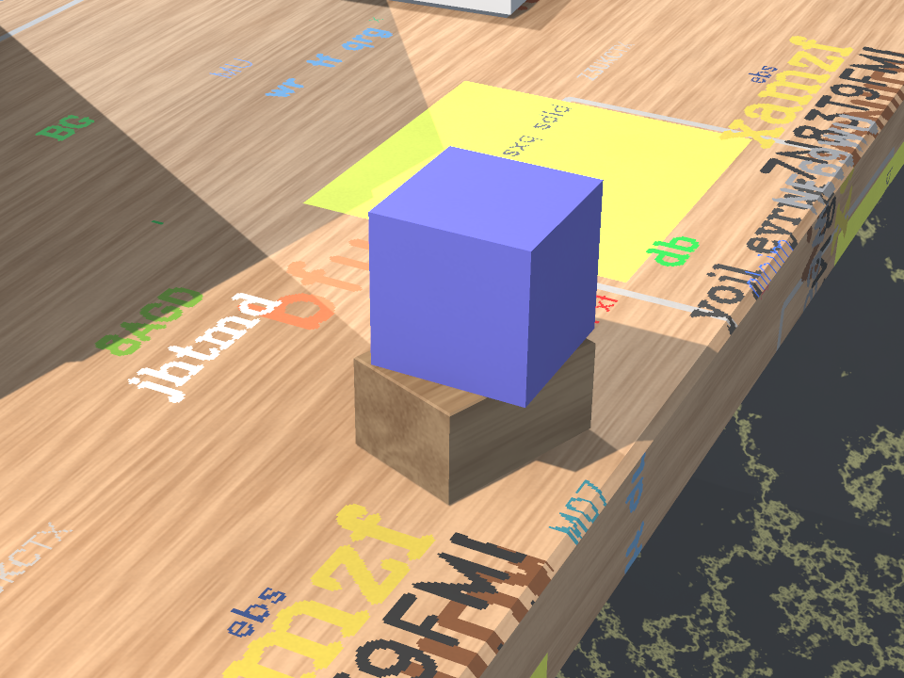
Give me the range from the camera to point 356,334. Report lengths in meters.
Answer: 0.373m
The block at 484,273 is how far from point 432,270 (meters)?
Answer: 0.010m
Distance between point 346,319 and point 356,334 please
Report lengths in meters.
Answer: 0.007m
